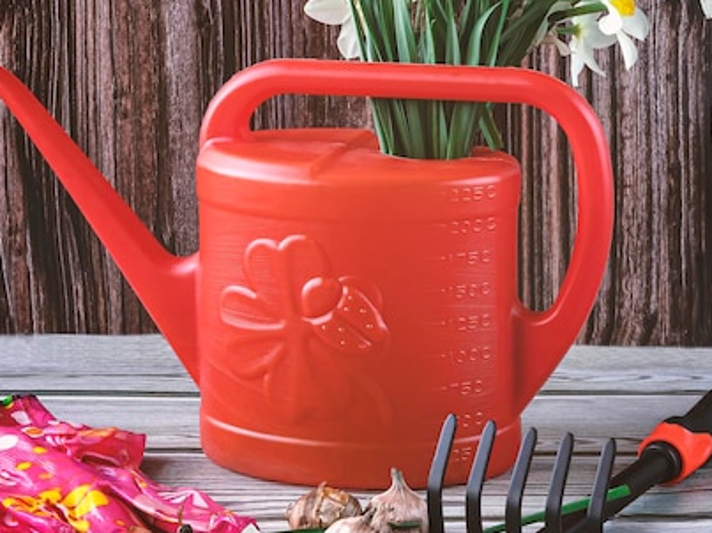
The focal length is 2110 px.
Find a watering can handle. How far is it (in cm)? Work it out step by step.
Position in the image: (463, 89)
Edge pixels: (265, 60), (605, 255)
Size in pixels = √((605 - 265)² + (255 - 60)²) = 392 px
Real size ≈ 19.4 cm
Depth = focal length × real size / size in pixels = 2110 × 19.4 / 392 = 104.4 cm
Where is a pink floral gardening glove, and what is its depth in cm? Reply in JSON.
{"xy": [43, 487], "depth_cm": 100.6}
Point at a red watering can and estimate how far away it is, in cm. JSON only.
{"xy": [345, 272], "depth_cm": 102.7}
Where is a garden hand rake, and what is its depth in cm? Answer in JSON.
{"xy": [605, 495], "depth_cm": 92.1}
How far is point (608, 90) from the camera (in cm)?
129.8
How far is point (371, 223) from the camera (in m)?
1.023
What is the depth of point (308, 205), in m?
1.027
